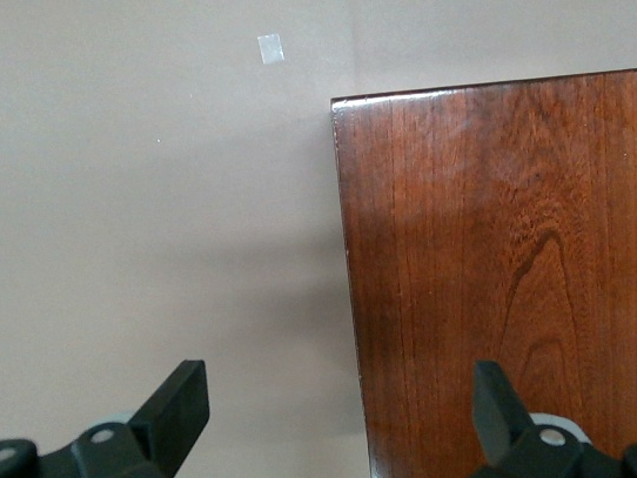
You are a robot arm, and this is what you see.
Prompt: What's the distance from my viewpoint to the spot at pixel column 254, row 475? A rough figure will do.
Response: 63 centimetres

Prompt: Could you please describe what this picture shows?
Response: Two black gripper fingers reach in from the bottom edge, with a glossy reddish-brown wooden surface on the right and a plain greyish surface bearing a small pale square on the left.

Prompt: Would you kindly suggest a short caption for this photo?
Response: Gripper above a glossy wooden surface

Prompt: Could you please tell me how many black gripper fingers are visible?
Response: Two gripper fingers

